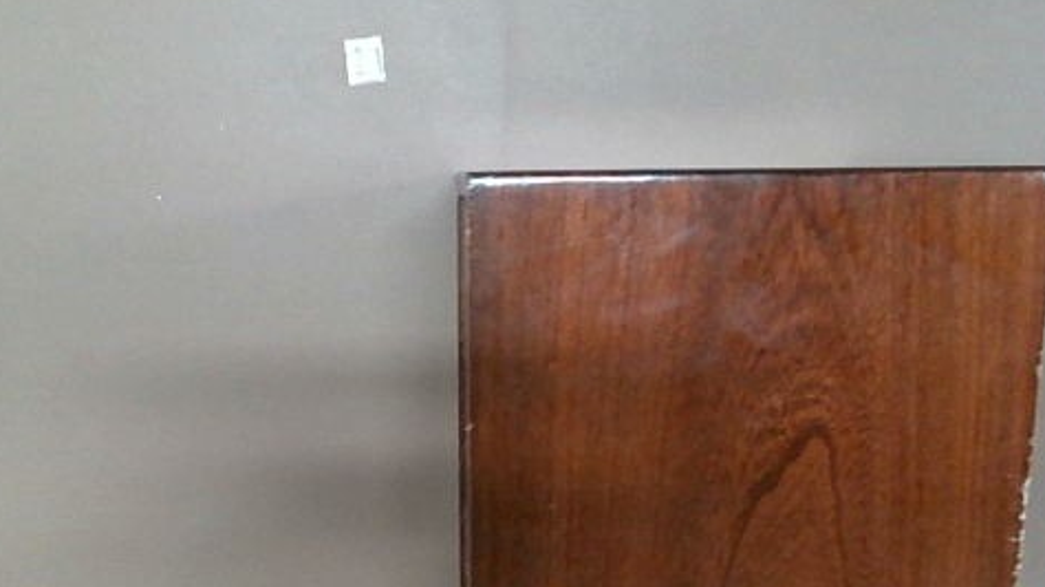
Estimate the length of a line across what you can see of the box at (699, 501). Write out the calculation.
Real size: about 25.6 cm
Opposite edges: (464, 504), (1024, 498)
Apparent size = sqrt((1024 - 464)^2 + (504 - 498)^2) = 560 px
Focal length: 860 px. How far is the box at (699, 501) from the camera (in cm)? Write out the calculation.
Distance from the camera = focal length * real size / apparent size = 860 * 25.6 / 560 = 39.3 cm
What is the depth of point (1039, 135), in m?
0.565
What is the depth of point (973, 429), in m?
0.382
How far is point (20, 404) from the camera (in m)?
0.605
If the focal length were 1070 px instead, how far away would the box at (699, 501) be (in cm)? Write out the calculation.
Distance from the camera = focal length * real size / apparent size = 1070 * 25.6 / 560 = 48.9 cm
